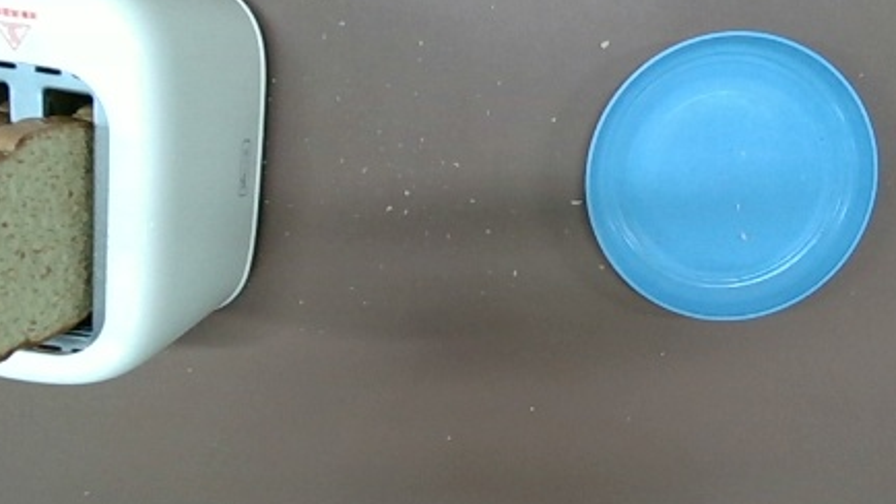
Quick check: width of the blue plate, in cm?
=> 19.8 cm
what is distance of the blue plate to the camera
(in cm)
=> 55.6 cm
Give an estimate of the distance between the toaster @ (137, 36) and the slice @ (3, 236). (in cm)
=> 11.2 cm
